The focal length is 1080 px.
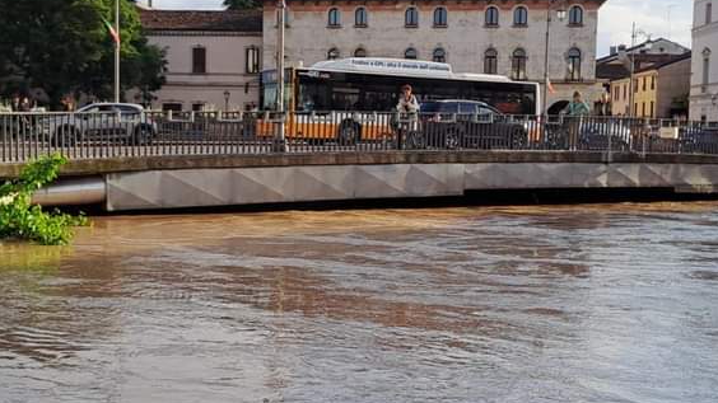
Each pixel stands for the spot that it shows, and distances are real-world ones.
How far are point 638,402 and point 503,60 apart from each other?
2434 inches

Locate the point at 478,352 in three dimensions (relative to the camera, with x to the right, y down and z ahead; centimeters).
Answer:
(102, 130, 929)

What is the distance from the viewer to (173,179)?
2019 cm

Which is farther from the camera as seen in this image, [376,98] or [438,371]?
[376,98]

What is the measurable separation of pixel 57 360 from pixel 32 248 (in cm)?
733

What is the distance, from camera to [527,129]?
82.8ft

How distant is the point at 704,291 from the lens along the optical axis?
13.2 metres

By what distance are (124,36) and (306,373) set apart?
52.5 m

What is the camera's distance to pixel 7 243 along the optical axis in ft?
51.8

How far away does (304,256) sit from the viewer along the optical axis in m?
15.7

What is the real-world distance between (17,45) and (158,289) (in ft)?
145

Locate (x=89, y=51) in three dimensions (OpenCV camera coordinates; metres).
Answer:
(-13.58, -7.57, 53.96)

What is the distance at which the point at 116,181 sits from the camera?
19515 mm

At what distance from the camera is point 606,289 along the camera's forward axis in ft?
43.4

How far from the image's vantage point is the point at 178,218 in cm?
2057

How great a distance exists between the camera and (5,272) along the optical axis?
13.2 metres

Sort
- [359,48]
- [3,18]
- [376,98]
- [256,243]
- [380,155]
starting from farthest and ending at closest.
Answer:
[359,48] > [3,18] > [376,98] > [380,155] > [256,243]

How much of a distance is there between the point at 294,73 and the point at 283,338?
28818mm

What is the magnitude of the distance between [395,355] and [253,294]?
3.52m

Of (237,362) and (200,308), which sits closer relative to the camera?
(237,362)

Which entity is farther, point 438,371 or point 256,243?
point 256,243

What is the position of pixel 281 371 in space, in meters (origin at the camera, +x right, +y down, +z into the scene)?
(-0.60, 1.32, 8.38)

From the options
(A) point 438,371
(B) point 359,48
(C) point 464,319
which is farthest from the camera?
(B) point 359,48
